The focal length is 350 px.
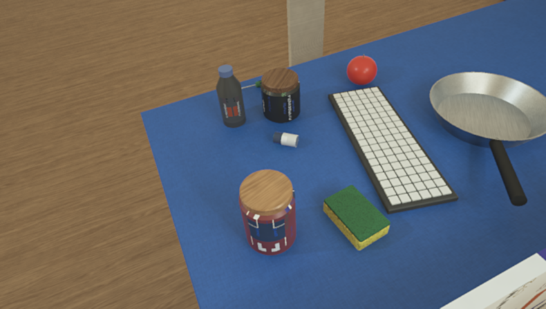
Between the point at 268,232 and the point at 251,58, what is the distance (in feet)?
6.976

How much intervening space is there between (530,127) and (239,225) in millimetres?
646

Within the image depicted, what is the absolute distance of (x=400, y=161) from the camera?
2.216ft

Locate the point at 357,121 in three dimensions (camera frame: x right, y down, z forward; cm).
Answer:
(18.8, -7.2, 77.0)

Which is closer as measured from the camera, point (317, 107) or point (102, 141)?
point (317, 107)

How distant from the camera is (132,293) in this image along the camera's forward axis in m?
1.307

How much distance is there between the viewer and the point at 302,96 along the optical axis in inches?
34.41

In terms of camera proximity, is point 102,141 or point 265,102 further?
point 102,141

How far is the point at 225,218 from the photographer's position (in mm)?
628

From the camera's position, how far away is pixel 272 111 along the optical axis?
78.1cm

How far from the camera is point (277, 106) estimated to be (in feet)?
2.514

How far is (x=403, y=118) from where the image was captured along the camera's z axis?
0.792 meters

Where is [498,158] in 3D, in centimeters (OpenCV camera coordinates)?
(40.3, 0.6, 62.2)

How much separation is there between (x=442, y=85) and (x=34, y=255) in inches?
64.51

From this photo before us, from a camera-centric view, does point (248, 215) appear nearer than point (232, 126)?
Yes

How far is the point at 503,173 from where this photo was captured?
58.7cm

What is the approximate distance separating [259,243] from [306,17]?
169.6 centimetres
